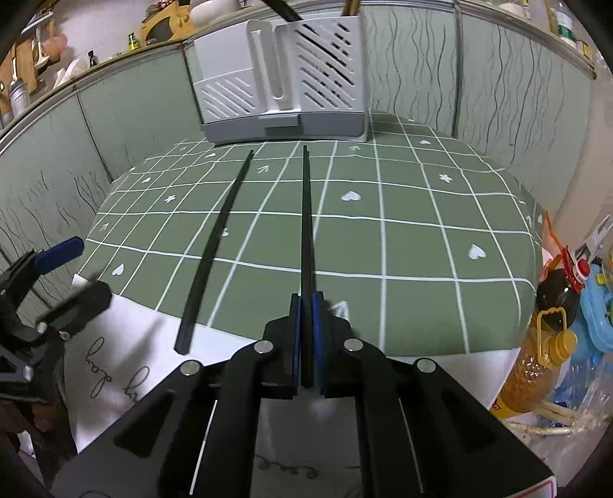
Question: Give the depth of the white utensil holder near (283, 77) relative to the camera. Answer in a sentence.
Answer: In this image, the depth of the white utensil holder near (283, 77) is roughly 0.235 m.

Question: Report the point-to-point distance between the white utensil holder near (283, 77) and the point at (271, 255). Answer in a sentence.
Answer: The segment joining the white utensil holder near (283, 77) and the point at (271, 255) has a length of 0.227 m.

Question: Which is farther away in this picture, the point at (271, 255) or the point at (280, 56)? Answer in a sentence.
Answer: In this photo, of the point at (271, 255) and the point at (280, 56), the more distant one is the point at (280, 56).

